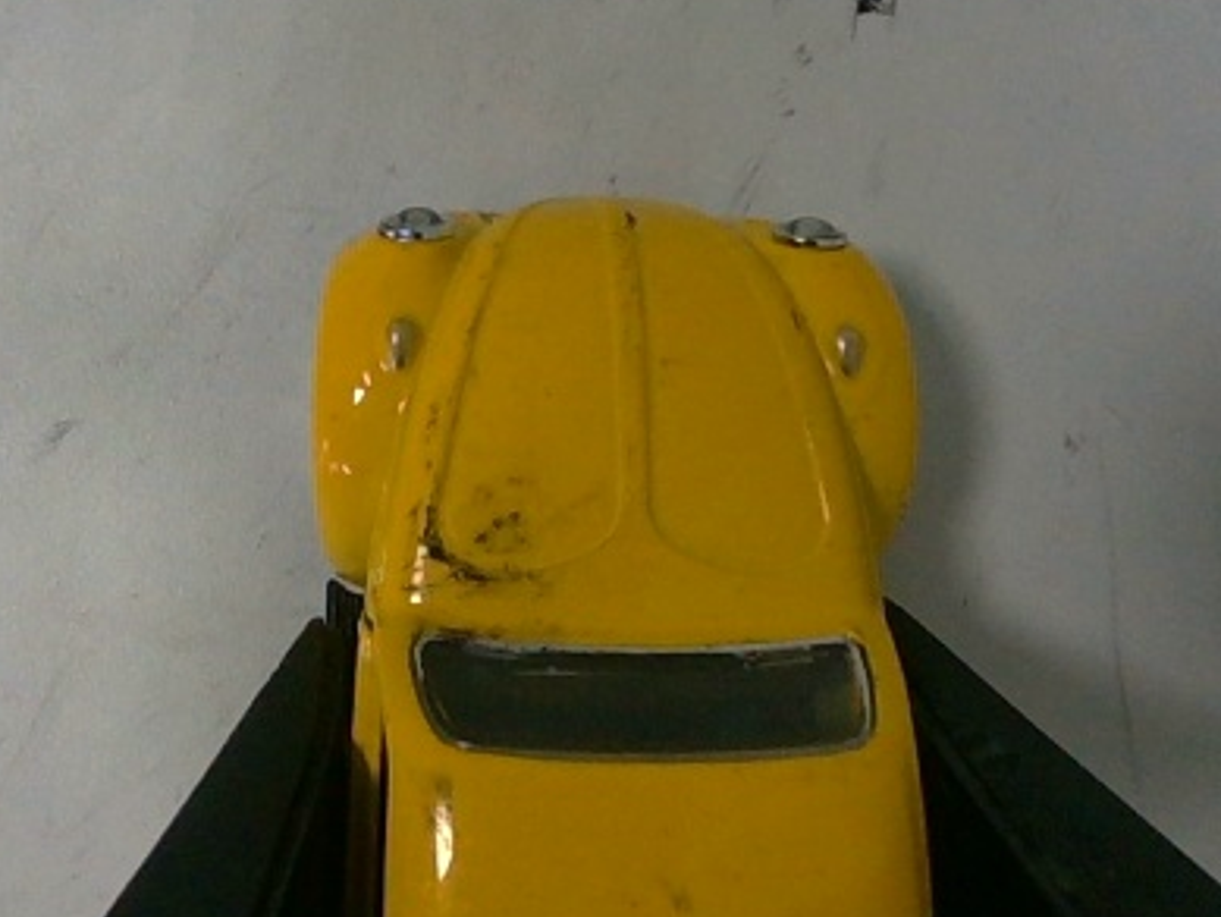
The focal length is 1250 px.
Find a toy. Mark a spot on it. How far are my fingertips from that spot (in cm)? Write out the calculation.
Where the fingertips would meet: pixel (541, 651), depth ≈ 10.0 cm
Toy: pixel (619, 425), depth ≈ 8.7 cm
Ahead = object depth − fingertip depth = 8.7 − 10.0 = -1.3 cm
Right of the fingertips ≈ 0.4 cm
Down from the fingertips ≈ -1.9 cm
Straight-line distance = √(ahead² + right² + down²) = √((-1.3)² + 0.4² + (-1.9)²) = 2.3 cm
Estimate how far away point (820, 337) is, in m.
0.09
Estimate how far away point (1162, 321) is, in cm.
11.9
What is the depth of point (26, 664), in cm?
11.3
